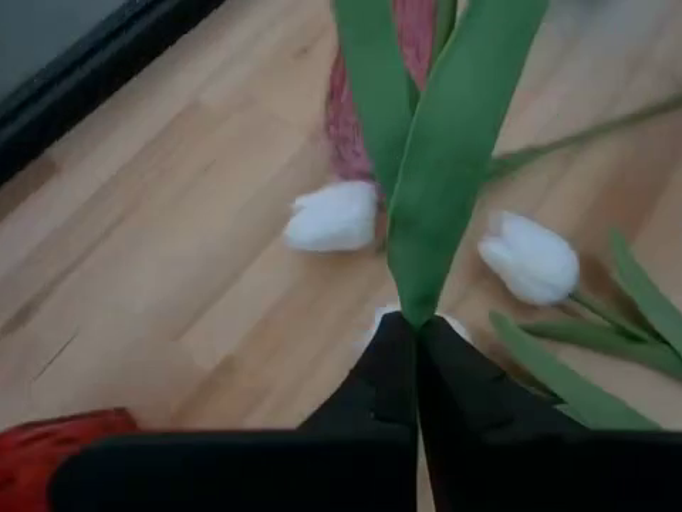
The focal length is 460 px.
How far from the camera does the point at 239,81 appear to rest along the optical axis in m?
0.266

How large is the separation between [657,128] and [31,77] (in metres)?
0.338

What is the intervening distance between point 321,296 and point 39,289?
0.136m

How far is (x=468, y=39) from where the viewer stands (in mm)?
89

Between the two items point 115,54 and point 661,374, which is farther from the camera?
point 115,54

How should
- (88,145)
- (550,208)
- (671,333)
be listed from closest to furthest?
(671,333), (550,208), (88,145)

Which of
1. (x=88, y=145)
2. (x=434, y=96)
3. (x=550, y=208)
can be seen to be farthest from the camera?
(x=88, y=145)

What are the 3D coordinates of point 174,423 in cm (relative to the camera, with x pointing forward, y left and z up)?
(20.6, 7.3, -7.3)

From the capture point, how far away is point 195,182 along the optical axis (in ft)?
0.808

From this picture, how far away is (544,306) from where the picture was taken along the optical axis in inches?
8.27

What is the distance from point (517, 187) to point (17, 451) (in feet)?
0.767

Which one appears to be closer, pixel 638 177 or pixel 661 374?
pixel 661 374

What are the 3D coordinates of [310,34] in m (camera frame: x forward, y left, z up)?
(0.275, 0.018, 0.131)

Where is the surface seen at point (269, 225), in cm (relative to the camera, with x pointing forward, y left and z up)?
(23.5, 3.5, 1.5)

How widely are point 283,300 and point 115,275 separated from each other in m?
0.083

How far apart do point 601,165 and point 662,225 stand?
0.043 meters

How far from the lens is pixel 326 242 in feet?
0.709

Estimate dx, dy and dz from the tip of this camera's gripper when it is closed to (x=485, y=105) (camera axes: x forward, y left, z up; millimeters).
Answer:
(-16, -10, 51)

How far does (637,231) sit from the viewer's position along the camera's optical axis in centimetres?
22.0

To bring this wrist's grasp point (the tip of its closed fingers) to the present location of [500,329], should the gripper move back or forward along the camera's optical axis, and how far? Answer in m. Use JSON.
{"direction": "forward", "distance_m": 0.087}

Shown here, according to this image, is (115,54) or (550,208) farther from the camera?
(115,54)

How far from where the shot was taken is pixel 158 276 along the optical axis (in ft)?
0.752

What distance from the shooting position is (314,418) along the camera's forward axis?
62mm

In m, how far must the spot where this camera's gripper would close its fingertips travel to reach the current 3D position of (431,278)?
0.017

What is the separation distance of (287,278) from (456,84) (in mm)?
149

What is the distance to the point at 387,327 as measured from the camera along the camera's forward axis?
0.322ft

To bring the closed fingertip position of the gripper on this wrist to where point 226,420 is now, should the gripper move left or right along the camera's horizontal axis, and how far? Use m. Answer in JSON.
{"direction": "left", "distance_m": 0.069}
